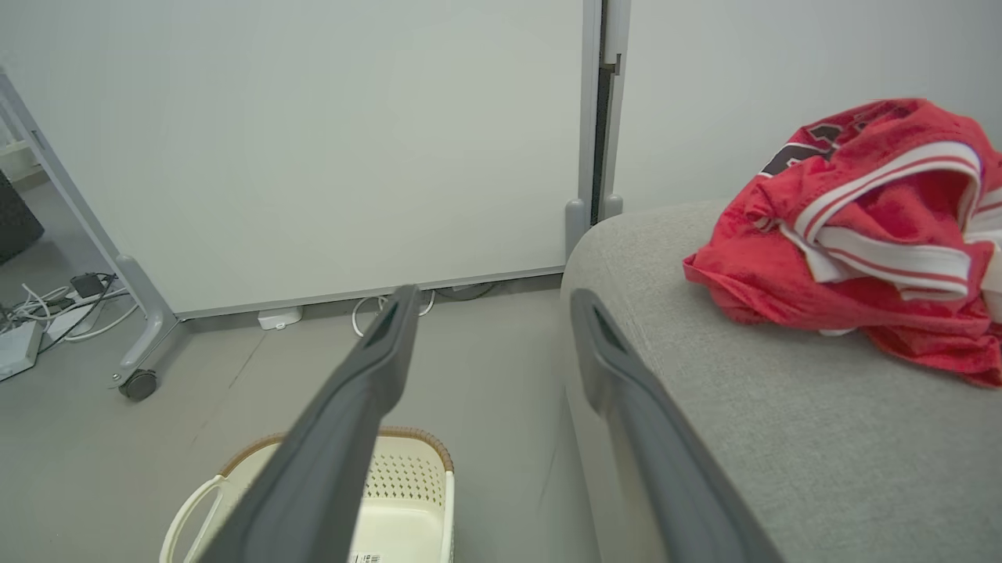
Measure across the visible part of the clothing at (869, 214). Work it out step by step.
True span ≈ 15.3 cm
Edge pixels: (839, 333), (900, 99)
Apparent span = √((900 − 839)² + (333 − 99)²) = 242 px
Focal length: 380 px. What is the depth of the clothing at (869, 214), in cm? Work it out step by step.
Depth = focal length × true span / apparent span = 380 × 15.3 / 242 = 24.0 cm
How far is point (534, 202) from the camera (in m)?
0.79
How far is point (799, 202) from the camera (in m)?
0.25
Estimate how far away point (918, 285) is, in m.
0.19
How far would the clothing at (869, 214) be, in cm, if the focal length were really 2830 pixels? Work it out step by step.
Depth = focal length × true span / apparent span = 2830 × 15.3 / 242 = 178.9 cm
